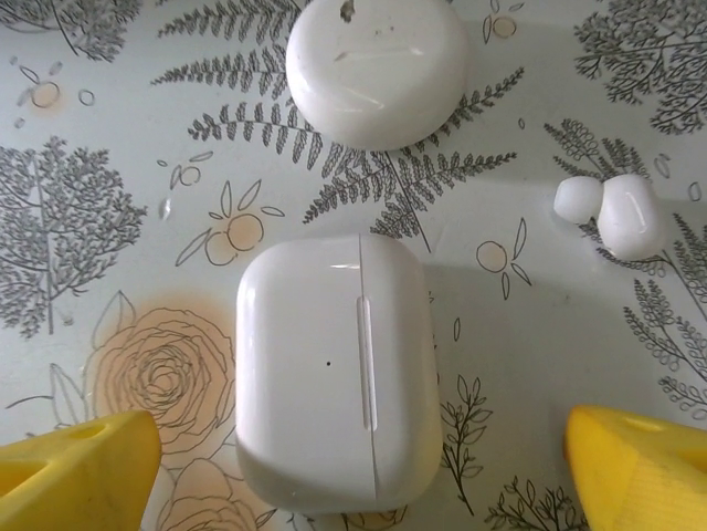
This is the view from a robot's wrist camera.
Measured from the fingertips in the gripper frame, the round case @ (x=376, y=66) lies 0.4 centimeters to the right, 7.1 centimeters up and 4.7 centimeters forward.
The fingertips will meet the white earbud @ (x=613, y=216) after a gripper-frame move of 6.0 centimeters to the right, 3.9 centimeters up and 2.7 centimeters forward.
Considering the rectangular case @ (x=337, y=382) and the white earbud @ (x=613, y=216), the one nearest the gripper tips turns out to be the rectangular case.
